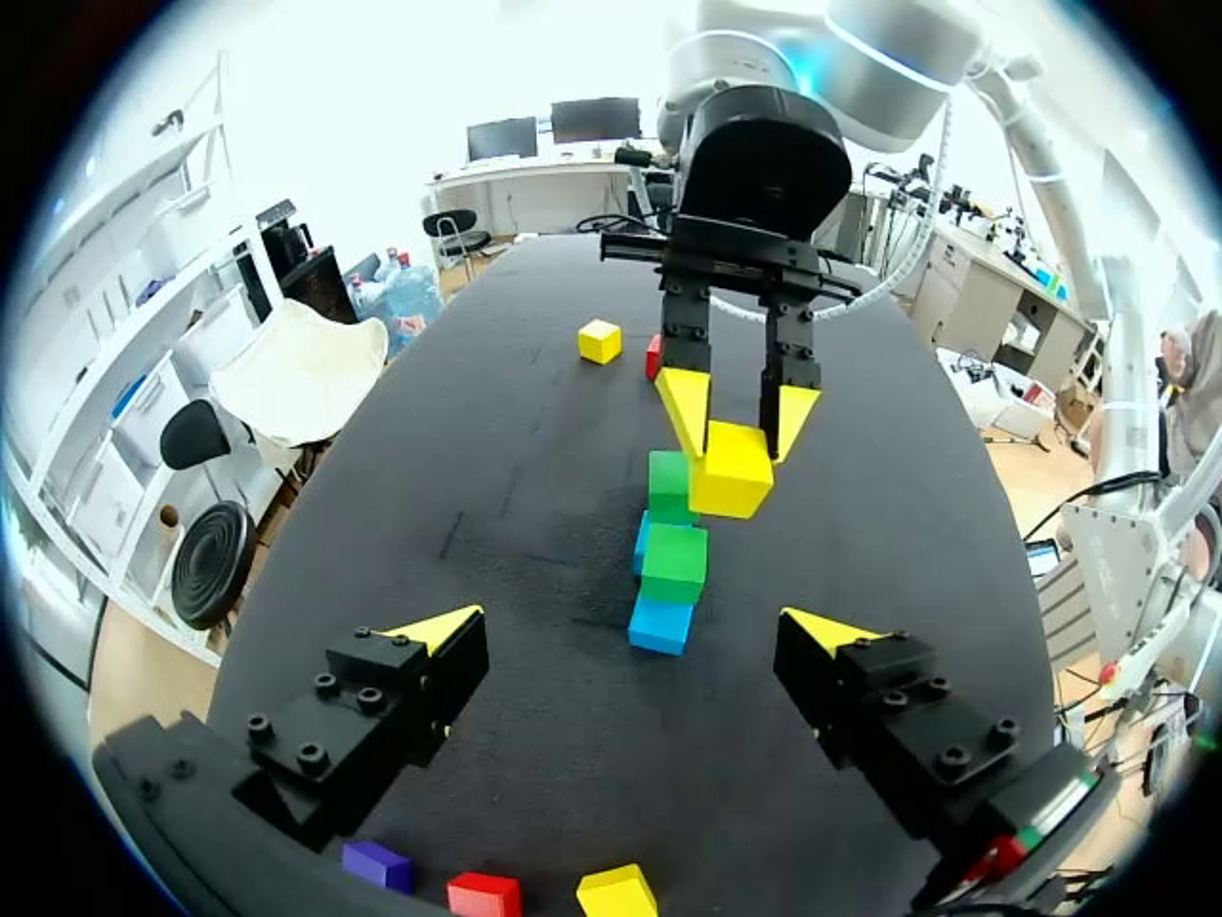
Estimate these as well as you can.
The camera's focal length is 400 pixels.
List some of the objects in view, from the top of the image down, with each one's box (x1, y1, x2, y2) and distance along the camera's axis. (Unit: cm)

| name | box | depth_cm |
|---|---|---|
| computer monitor | [468, 117, 538, 162] | 217.1 |
| black office chair | [422, 210, 491, 283] | 171.7 |
| plastic water bottle | [382, 252, 441, 355] | 166.3 |
| green cube | [647, 451, 699, 525] | 22.6 |
| green cube | [640, 522, 708, 606] | 18.9 |
| blue cube | [628, 596, 695, 655] | 19.6 |

